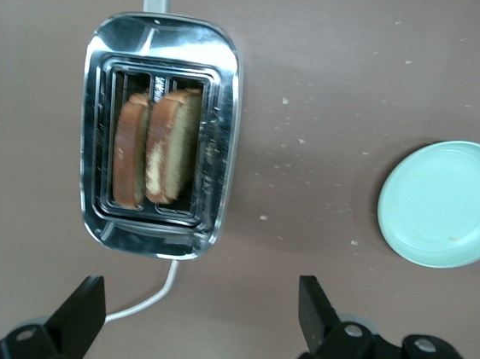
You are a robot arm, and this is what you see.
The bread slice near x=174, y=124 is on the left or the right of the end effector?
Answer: left
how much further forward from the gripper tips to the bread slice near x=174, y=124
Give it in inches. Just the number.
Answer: 5.1
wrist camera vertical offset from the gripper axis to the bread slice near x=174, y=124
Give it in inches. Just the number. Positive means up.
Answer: +3.1
